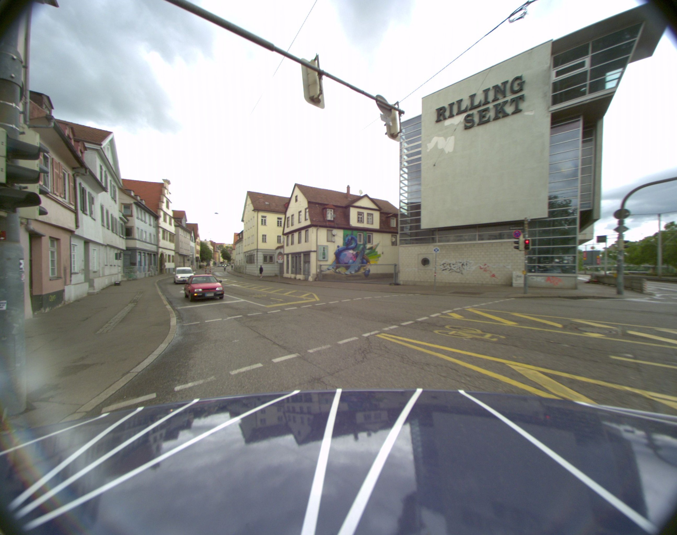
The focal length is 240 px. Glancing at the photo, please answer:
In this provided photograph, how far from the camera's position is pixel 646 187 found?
12.4 m

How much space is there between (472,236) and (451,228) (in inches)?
67.1

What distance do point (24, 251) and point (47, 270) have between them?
2.23 metres

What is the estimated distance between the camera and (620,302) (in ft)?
36.4

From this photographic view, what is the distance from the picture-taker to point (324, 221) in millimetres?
29124

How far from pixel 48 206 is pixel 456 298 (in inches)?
751

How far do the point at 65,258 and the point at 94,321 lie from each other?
6.34m

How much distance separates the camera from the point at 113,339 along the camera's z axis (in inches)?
238

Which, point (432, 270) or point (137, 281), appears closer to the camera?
point (432, 270)

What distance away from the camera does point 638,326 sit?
6.19 metres

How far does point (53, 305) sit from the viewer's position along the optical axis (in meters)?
10.1

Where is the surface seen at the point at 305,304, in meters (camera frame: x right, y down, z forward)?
(-1.60, 1.61, 11.09)

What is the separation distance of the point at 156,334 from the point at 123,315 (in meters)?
4.71

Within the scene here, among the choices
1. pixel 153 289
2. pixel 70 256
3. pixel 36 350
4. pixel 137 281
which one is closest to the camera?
pixel 36 350

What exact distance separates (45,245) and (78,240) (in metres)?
5.03

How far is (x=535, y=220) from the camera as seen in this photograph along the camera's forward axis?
1523cm

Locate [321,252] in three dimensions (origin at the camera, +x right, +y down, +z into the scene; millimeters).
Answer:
(-2178, -2143, 28845)

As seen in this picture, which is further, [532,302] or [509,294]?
[509,294]

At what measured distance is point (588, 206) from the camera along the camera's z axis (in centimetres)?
1592

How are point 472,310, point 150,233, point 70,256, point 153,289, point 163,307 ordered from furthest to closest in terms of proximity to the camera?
point 150,233, point 153,289, point 70,256, point 163,307, point 472,310

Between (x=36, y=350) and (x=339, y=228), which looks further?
(x=339, y=228)

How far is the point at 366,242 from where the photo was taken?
105 ft

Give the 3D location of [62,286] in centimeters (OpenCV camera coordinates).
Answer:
(-1304, 79, 1117)
